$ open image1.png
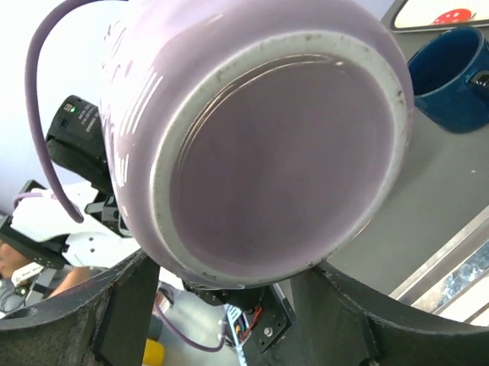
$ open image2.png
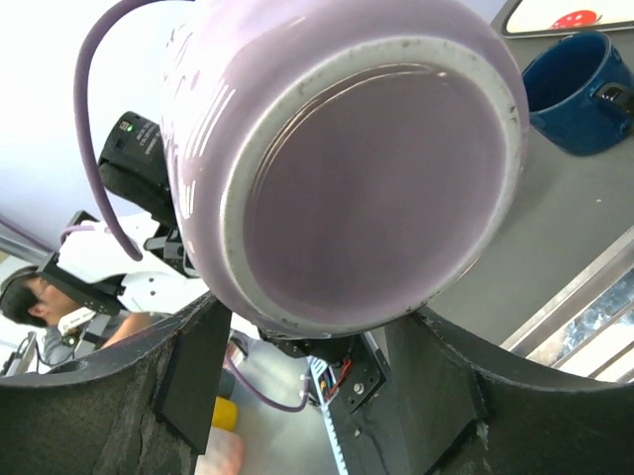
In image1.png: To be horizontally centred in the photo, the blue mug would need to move left.
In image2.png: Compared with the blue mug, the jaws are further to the left in the image.
